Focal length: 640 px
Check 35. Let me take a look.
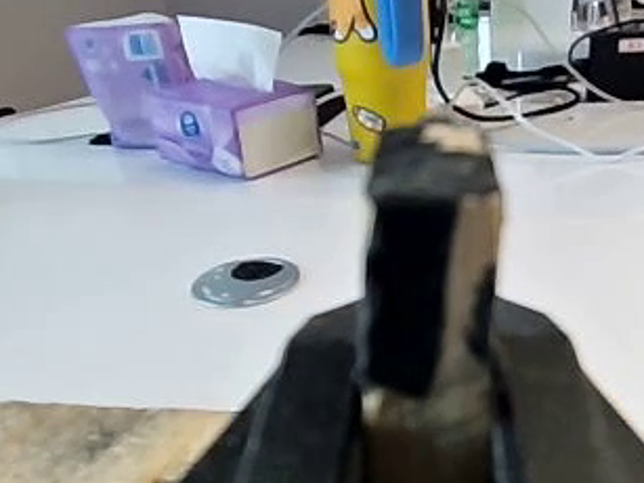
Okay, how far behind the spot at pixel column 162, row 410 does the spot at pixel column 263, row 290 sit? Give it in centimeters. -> 12.4 centimetres
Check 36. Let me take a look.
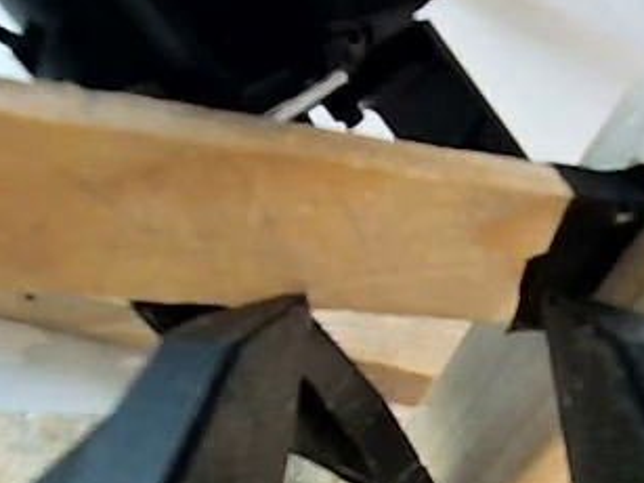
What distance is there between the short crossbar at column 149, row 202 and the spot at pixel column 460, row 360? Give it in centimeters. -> 8.0 centimetres
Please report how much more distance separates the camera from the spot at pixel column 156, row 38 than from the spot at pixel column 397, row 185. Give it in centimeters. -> 2.8 centimetres
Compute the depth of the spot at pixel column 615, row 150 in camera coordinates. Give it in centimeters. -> 10.2 centimetres
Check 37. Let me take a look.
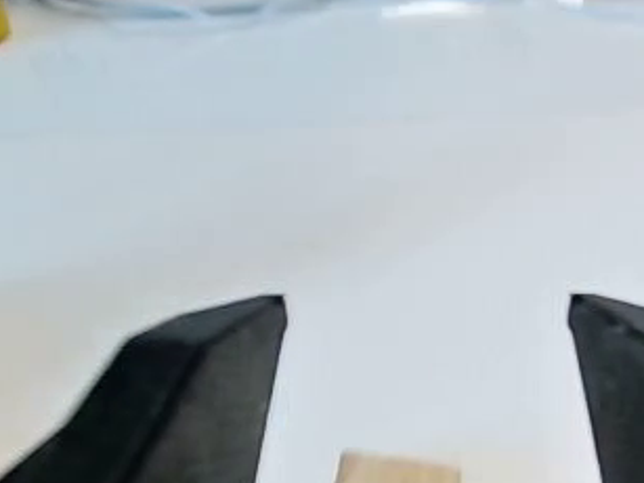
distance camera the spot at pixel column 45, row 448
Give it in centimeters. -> 6.4 centimetres
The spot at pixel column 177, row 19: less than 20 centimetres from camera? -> no
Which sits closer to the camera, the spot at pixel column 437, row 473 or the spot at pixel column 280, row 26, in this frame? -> the spot at pixel column 437, row 473
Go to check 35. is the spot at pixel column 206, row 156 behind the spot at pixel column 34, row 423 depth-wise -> yes
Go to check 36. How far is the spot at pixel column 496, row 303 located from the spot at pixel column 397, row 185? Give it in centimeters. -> 2.8 centimetres
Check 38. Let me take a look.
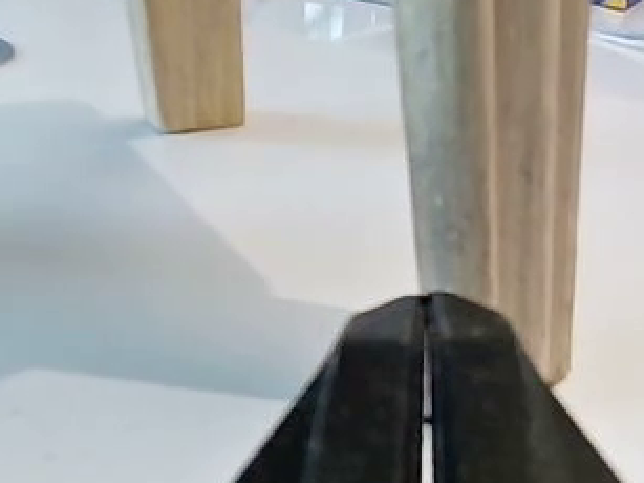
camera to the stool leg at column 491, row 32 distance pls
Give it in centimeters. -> 10.9 centimetres
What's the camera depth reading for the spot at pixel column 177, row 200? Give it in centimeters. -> 22.0 centimetres
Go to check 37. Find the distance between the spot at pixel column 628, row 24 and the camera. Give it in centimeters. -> 40.3 centimetres
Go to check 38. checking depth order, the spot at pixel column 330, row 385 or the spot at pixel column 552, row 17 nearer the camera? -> the spot at pixel column 330, row 385
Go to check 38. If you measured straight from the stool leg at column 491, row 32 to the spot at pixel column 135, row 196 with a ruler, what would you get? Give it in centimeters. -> 14.5 centimetres
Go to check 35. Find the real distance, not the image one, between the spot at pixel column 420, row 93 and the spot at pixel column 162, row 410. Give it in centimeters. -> 41.5 centimetres
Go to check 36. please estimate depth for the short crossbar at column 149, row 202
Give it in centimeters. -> 8.5 centimetres
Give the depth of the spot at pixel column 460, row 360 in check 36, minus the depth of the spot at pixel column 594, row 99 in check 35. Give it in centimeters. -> -57.0 centimetres
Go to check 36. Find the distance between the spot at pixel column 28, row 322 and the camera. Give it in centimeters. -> 22.4 centimetres
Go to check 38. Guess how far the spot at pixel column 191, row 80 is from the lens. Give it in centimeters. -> 25.8 centimetres
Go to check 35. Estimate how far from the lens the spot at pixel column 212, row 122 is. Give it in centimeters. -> 55.6 centimetres
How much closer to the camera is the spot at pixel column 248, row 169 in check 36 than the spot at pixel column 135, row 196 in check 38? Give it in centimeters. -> 13.8 centimetres
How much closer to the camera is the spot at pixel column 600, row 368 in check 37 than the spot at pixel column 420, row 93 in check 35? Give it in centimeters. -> 47.3 centimetres
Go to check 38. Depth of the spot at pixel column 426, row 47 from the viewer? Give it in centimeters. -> 11.3 centimetres
